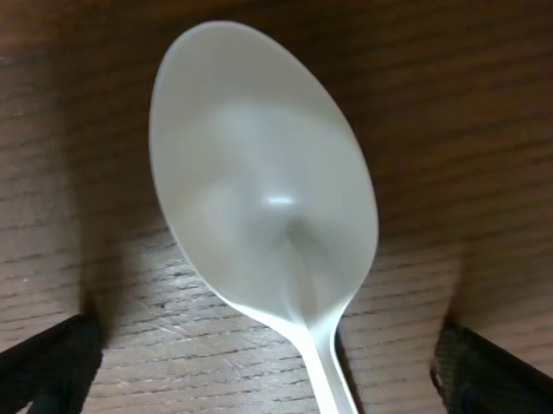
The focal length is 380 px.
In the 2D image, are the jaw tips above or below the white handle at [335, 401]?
The jaw tips appear above the white handle at [335, 401] in the 2D image.

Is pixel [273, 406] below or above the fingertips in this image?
Pixel [273, 406] appears below the fingertips in the image.

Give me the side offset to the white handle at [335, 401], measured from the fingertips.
Estimate: 1.8 cm to the right.

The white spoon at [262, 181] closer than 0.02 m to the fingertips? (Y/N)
N

